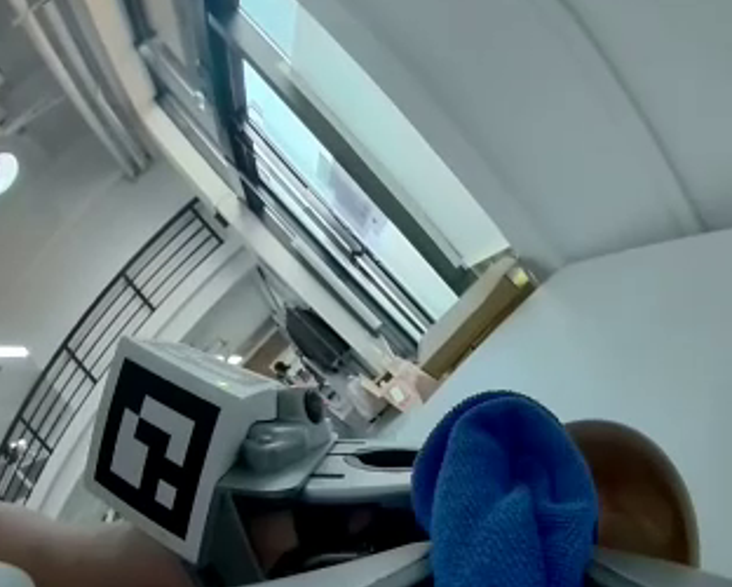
**Question:** Distance of the point at (503, 268) relative to the blue cloth near (500, 578)?
**Answer:** Looks like 69.7 centimetres.

**Question:** how much behind the blue cloth near (500, 578) is the point at (503, 268)
**Answer:** Around 64.0 centimetres deeper.

**Question:** For this image, determine the depth of the point at (599, 282).
**Answer:** Approximately 43.6 centimetres.

**Question:** How far would I have to move to get from the point at (404, 198) to the point at (599, 282) in a straight line?
**Answer:** Roughly 130.0 centimetres.

